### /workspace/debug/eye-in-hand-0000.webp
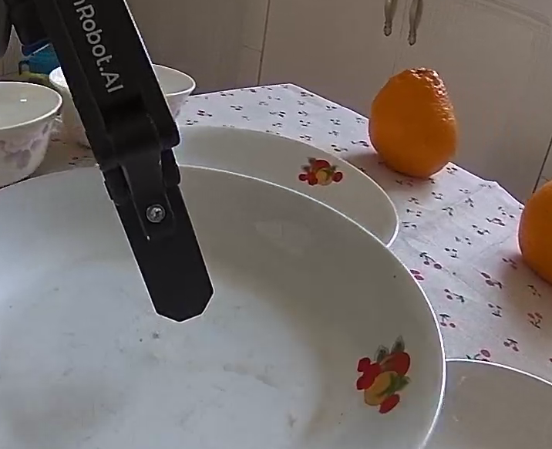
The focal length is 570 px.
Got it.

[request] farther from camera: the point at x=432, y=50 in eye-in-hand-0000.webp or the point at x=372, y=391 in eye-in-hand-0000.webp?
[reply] the point at x=432, y=50 in eye-in-hand-0000.webp
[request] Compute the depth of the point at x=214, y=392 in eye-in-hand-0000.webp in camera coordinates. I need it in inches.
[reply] 6.3 inches
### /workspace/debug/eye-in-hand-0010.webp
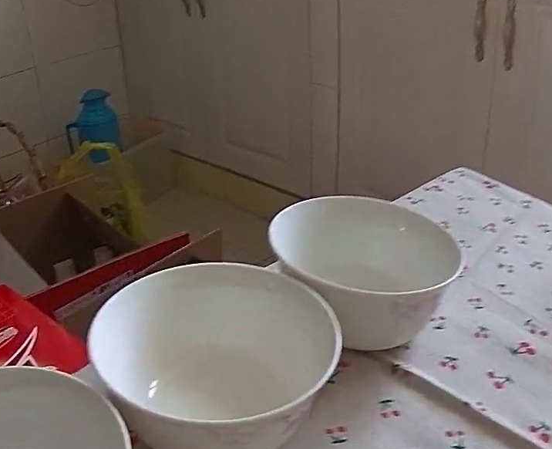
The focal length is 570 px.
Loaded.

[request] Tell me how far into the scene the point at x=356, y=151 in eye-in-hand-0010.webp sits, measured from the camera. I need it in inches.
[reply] 54.6 inches
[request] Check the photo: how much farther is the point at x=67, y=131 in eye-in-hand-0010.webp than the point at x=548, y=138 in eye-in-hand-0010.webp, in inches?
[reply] 23.7 inches
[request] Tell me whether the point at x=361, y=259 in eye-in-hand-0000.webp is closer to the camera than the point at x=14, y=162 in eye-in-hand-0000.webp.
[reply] yes
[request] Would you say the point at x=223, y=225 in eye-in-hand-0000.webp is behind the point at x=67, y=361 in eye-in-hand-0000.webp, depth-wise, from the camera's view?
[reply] yes
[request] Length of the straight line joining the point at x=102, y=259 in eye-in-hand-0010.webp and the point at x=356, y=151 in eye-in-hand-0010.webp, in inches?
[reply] 25.8 inches
